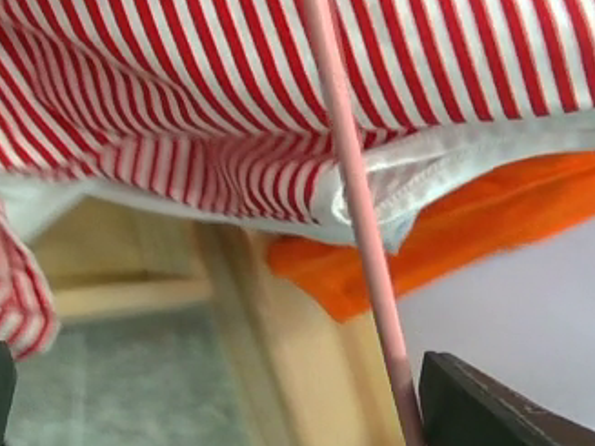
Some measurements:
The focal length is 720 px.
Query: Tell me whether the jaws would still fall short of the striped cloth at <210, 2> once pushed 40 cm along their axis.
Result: nope
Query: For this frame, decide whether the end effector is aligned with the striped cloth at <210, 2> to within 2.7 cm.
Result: yep
